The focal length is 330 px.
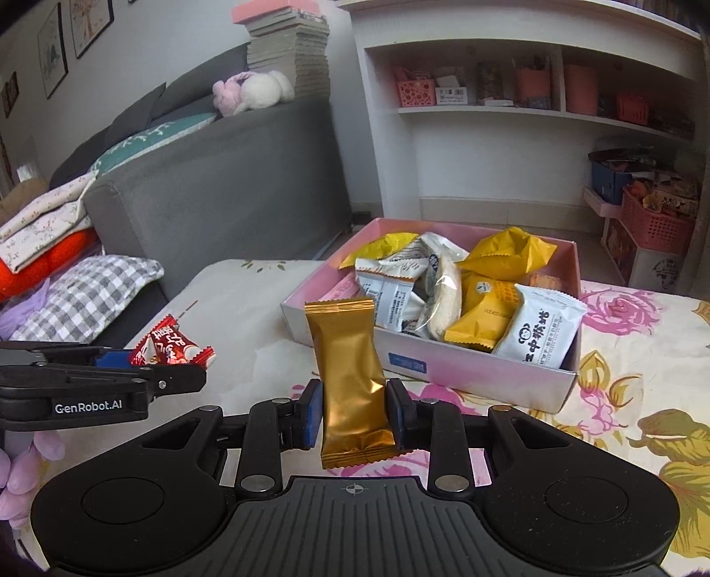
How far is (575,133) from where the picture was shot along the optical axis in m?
0.80

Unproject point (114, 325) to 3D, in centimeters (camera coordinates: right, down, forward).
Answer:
(-36.1, 2.8, 39.9)

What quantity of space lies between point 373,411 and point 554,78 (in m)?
1.01

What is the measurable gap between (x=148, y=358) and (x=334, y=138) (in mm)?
1029

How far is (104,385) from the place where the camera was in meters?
0.11

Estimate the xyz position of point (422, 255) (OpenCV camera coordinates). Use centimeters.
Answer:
(6.8, -5.3, 33.7)

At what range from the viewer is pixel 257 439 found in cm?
7.3

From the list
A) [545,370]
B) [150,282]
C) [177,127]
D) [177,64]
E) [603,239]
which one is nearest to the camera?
[545,370]

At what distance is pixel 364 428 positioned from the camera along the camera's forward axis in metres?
0.13

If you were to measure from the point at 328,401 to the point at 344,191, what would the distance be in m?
1.10

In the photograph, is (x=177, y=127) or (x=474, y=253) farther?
(x=177, y=127)

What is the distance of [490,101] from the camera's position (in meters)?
0.74

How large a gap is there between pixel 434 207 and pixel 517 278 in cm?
96.3

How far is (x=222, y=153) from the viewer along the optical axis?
0.60 metres

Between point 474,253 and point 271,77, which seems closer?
point 474,253

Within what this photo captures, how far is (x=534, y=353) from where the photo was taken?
20.9cm

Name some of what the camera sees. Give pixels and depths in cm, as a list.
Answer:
- gold wrapped snack bar (351, 382): 13.6 cm
- grey sofa (222, 187): 61.6 cm
- plush toy (253, 91): 68.3 cm
- pink snack box (444, 355): 22.7 cm

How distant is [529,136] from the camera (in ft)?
2.89
